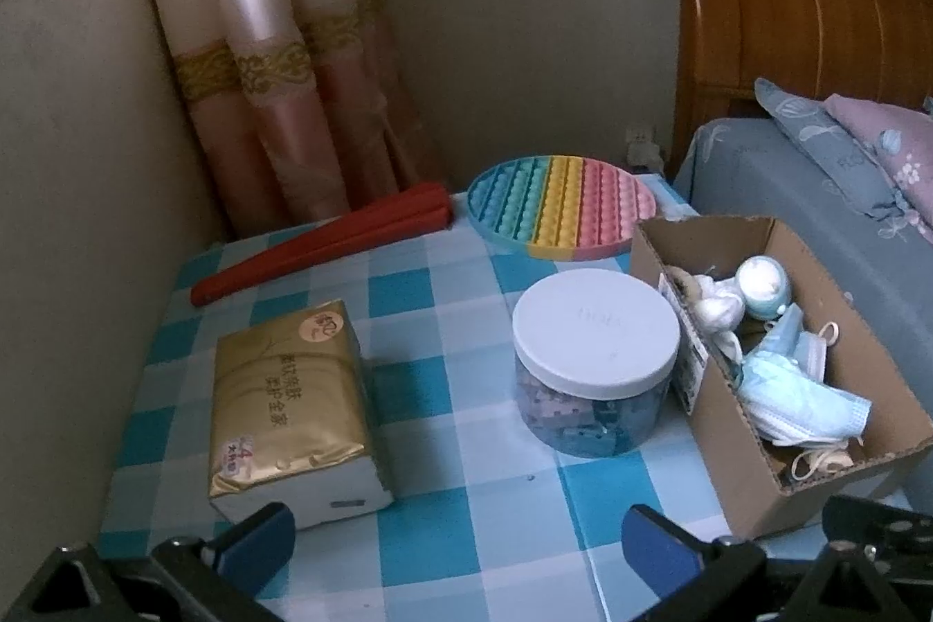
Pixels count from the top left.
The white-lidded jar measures 9 centimetres across.
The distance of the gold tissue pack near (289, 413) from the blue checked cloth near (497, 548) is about 13 centimetres.
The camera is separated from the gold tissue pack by 27 centimetres.
